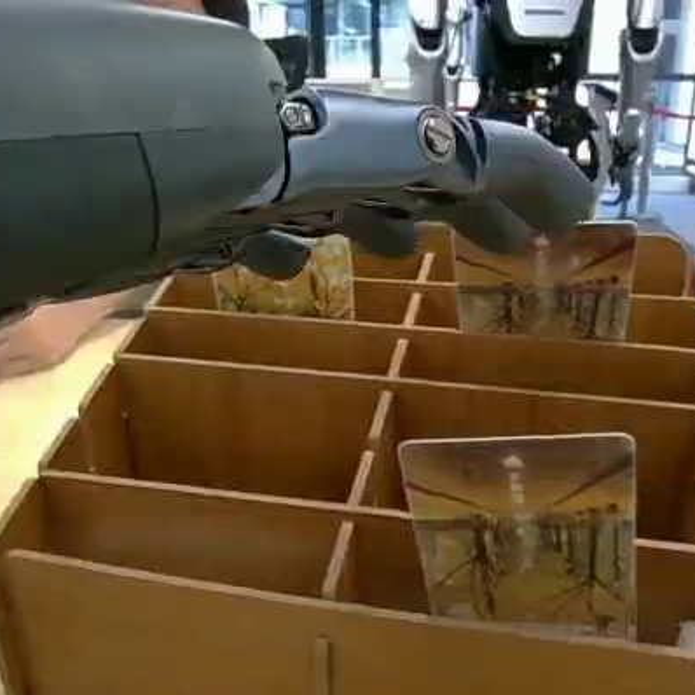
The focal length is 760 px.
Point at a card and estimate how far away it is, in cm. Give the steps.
Position in the image: (519, 529)
Opposite edges: (414, 536), (634, 536)
Apparent size = 634 - 414 = 220 px
Real size ≈ 5.1 cm
Distance from the camera = focal length * real size / apparent size = 760 * 5.1 / 220 = 17.6 cm
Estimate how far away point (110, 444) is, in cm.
25.4
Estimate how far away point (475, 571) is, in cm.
18.9
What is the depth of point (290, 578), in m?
0.21
